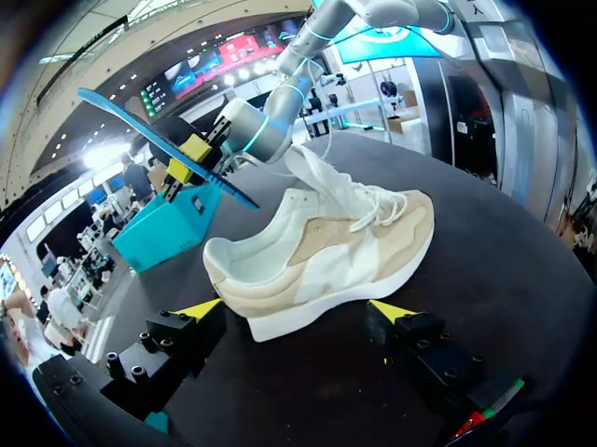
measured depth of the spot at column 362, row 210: 172 mm
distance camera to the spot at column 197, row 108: 5077 mm
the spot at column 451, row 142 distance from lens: 1334 mm
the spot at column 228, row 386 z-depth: 162 mm
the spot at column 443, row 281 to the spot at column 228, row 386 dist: 277 mm
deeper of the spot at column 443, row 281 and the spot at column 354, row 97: the spot at column 354, row 97
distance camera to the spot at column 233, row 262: 199 mm
